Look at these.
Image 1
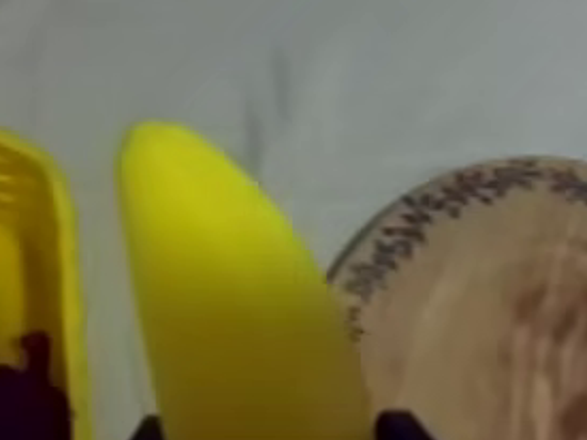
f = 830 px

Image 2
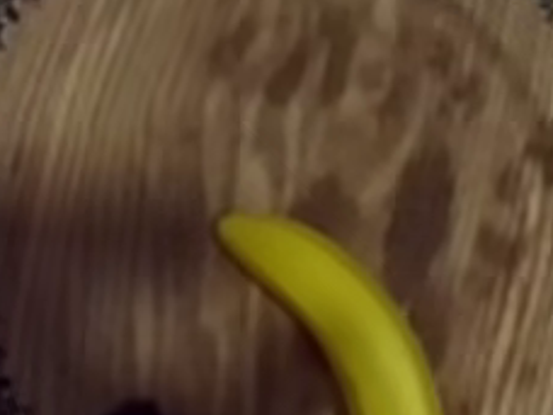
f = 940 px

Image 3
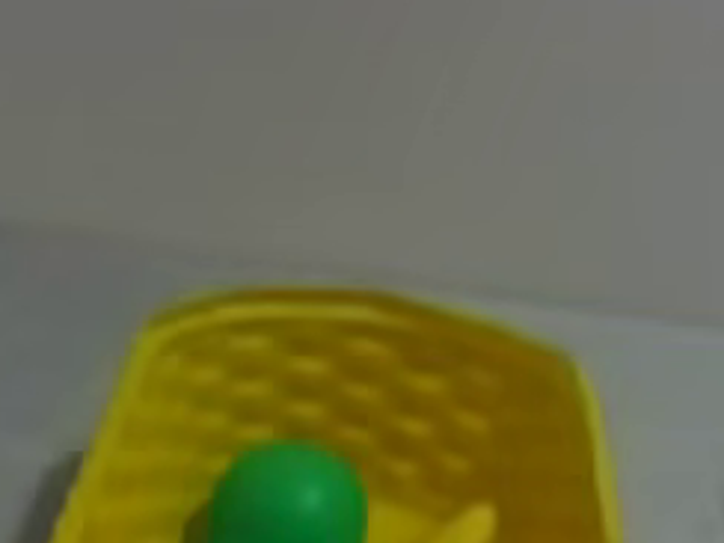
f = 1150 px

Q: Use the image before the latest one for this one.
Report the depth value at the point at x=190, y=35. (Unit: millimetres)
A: 405 millimetres
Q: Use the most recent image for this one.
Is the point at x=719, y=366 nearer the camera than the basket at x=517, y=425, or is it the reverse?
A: the basket at x=517, y=425
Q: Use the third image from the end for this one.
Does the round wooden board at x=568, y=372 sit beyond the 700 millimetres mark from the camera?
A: no
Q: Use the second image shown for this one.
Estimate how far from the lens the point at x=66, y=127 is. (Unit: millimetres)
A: 405 millimetres
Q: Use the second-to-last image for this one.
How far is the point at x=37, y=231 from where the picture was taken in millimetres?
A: 399 millimetres
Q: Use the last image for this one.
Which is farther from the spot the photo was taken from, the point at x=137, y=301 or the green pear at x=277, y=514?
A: the point at x=137, y=301
